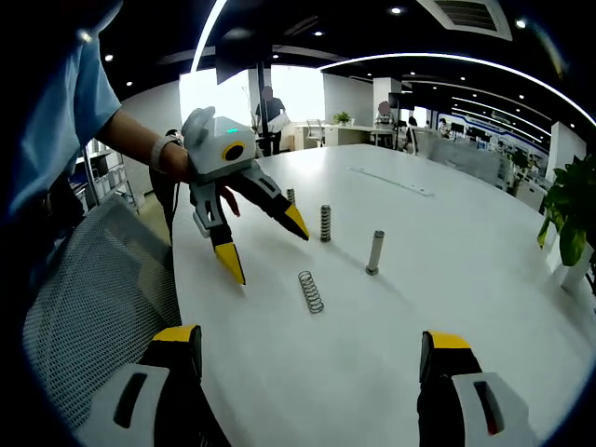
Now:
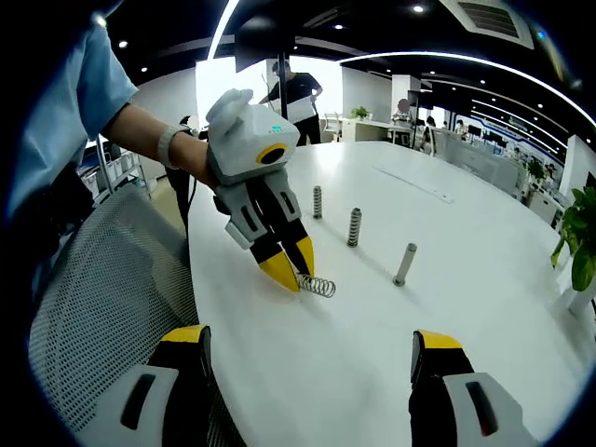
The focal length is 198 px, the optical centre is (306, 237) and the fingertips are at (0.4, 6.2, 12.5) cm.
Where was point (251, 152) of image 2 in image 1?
[215, 151]
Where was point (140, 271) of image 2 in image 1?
[128, 276]
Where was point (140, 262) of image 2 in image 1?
[128, 267]
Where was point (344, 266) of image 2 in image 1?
[318, 261]
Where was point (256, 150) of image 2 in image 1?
[218, 149]
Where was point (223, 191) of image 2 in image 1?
[195, 187]
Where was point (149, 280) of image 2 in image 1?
[137, 285]
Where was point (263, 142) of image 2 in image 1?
[222, 142]
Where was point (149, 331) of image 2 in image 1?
[137, 332]
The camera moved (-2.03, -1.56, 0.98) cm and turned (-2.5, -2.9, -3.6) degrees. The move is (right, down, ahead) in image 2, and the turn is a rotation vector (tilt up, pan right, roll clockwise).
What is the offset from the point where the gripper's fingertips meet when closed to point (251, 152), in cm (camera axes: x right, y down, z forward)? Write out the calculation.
Match in image 1: (215, 151)
Lens distortion: too large to triangulate
Depth by eye: about 13.8 cm
Right of the camera: about -4.2 cm
Down from the camera: about -6.5 cm
Offset = (right, down, depth) - fingertips = (-4.2, -6.5, 13.8) - (0.4, 6.2, 12.5) = (-4.6, -12.7, 1.3) cm
Between the fingers? no
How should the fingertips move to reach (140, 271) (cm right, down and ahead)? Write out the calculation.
Match in image 1: (128, 276)
Lens distortion: large, but it mostly cancels out here
With the camera's turn undone = (128, 276) rotated by (2.5, 2.9, 3.6) degrees = (145, 255)
Disparity in y = 255 - 271 = -16 px
Pixels from centre = 255 - 237 = 18 px
Depth = (focal length * move down - pixels from centre * move ahead) / disparity = (198 * (-1.56) - 18 * 0.98) / (-16) = (-308.88 - 17.64) / (-16) = -326.52 / (-16) = 20.4 cm
Right of the camera: about -23.5 cm
Down from the camera: about 4.8 cm
Offset = (right, down, depth) - fingertips = (-23.5, 4.8, 20.4) - (0.4, 6.2, 12.5) = (-23.9, -1.4, 7.9) cm
Between the fingers? no
